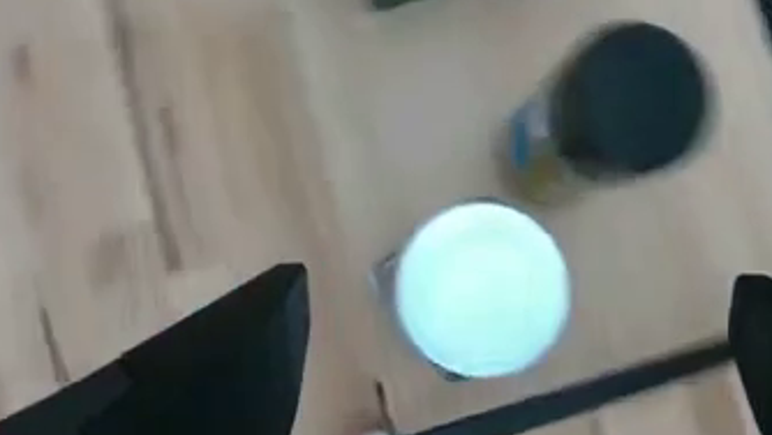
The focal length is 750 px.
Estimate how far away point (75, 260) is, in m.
0.420
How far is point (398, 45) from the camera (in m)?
0.311
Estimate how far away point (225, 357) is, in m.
0.076
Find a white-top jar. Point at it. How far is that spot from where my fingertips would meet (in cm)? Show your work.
Where the fingertips would meet: at (526, 302), depth ≈ 10.9 cm
White-top jar: at (486, 290), depth ≈ 19.3 cm
Forward = object depth - fingertip depth = 19.3 - 10.9 = 8.4 cm
Right of the fingertips ≈ -0.2 cm
Down from the fingertips ≈ 1.1 cm
Distance = √(forward² + right² + down²) = √(8.4² + (-0.2)² + 1.1²) = 8.5 cm
